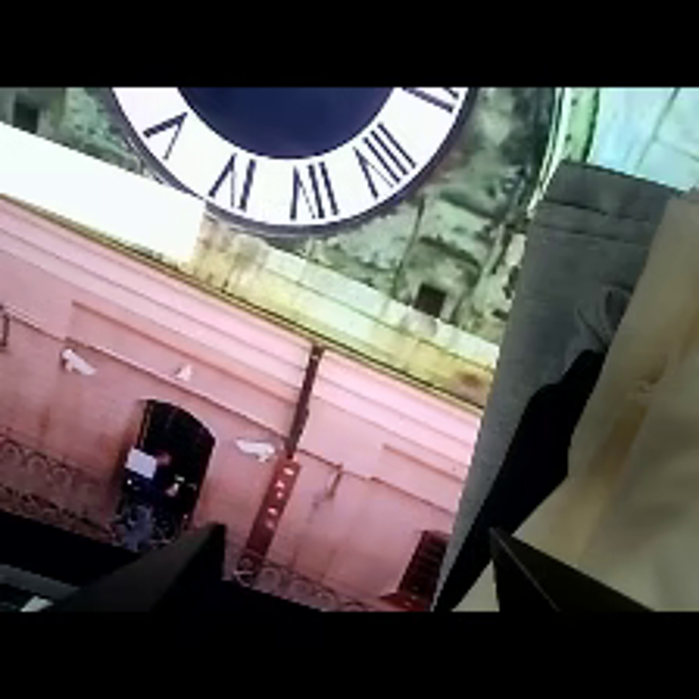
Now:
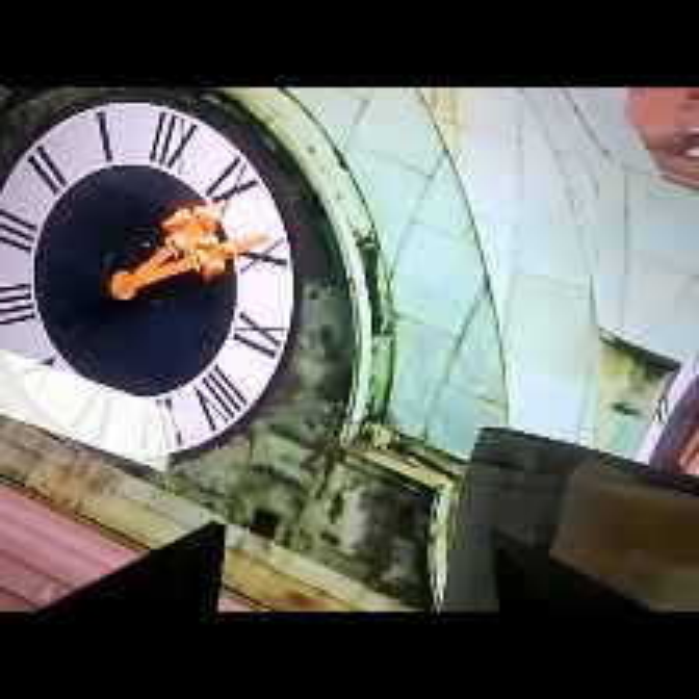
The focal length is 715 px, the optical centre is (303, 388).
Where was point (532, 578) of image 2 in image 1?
on the gripper
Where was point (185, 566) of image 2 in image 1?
on the gripper
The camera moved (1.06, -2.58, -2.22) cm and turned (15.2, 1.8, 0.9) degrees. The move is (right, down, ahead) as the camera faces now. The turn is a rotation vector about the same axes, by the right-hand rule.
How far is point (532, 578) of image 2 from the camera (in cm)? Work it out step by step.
Same point in image 1: it moves with the camera, so can't triangulate
Estimated depth ≈ 13.2 cm
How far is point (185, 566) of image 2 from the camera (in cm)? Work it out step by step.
Same point in image 1: it moves with the camera, so can't triangulate
Estimated depth ≈ 13.7 cm
